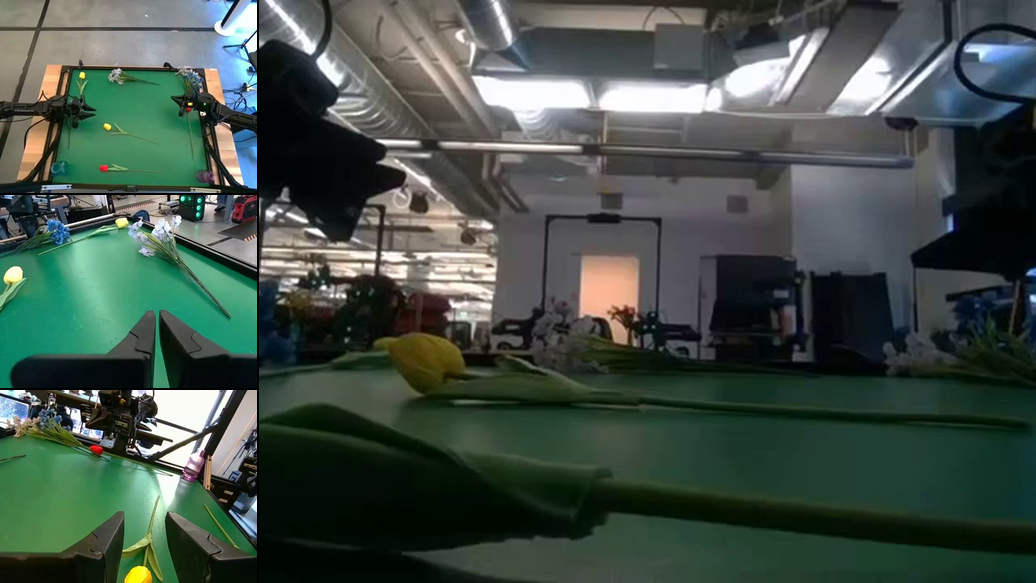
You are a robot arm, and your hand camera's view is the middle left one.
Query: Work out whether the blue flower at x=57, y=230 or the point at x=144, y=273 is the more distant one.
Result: Farther: the blue flower at x=57, y=230
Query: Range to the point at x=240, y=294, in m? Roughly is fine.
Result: That's 0.27 m.
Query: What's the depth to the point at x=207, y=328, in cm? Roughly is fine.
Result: It's about 23 cm away.
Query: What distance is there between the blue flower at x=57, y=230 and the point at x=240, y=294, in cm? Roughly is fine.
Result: Roughly 55 cm.
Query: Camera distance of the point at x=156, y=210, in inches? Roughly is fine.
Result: The point at x=156, y=210 sits about 146 in away.
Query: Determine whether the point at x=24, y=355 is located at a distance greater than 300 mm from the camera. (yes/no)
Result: No.
